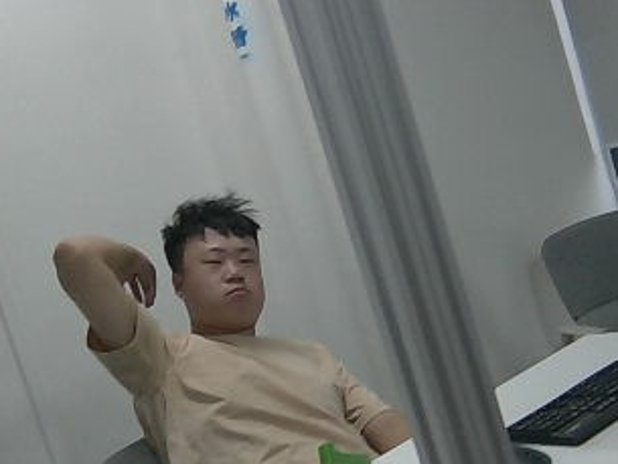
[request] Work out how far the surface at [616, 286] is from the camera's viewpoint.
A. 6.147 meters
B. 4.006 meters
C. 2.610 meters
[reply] C
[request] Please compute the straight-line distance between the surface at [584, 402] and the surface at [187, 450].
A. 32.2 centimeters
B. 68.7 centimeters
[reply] B
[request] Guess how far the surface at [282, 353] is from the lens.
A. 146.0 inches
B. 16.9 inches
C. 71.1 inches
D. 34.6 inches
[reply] C
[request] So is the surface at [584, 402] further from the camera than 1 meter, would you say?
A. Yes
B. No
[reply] A
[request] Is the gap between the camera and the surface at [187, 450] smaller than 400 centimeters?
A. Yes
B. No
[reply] A
